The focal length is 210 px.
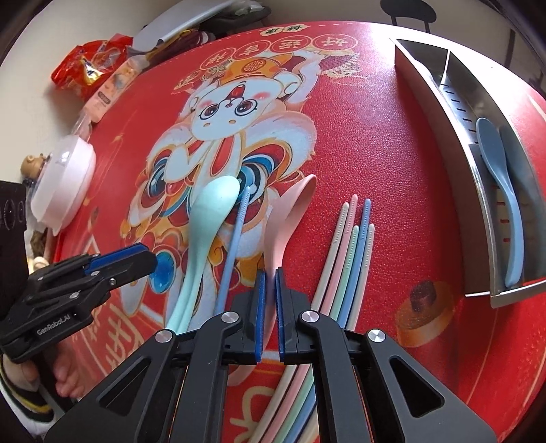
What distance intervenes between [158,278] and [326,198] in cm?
15.8

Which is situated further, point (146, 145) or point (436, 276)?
point (146, 145)

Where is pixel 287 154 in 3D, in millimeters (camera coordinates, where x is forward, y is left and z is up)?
(168, -16, 60)

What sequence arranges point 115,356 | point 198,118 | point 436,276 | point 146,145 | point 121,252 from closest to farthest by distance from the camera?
point 436,276 → point 121,252 → point 115,356 → point 198,118 → point 146,145

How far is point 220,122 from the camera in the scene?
0.212 meters

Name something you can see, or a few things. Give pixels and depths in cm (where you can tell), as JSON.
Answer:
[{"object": "steel divided tray", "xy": [440, 102]}, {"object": "white lidded bowl", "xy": [65, 180]}, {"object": "mint spoon", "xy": [212, 211], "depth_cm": 15.1}, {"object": "blue spoon", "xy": [502, 184]}, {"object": "single blue chopstick", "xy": [235, 238], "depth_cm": 15.6}, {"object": "pink spoon", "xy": [290, 211], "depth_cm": 12.7}]

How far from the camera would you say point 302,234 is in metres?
0.142

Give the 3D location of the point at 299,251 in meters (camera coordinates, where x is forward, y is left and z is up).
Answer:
(0.139, -0.020, -0.017)

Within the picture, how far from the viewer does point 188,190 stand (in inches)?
7.47

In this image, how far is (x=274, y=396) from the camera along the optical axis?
10.5 centimetres

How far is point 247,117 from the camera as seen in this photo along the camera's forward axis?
20.1 centimetres

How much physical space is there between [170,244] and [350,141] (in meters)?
0.180

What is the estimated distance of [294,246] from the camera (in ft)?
0.463

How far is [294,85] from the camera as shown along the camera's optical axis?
199mm

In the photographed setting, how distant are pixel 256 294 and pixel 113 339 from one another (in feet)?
0.682

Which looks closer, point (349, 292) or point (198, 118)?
point (349, 292)

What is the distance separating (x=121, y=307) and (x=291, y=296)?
193 mm

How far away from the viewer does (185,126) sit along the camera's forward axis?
233mm
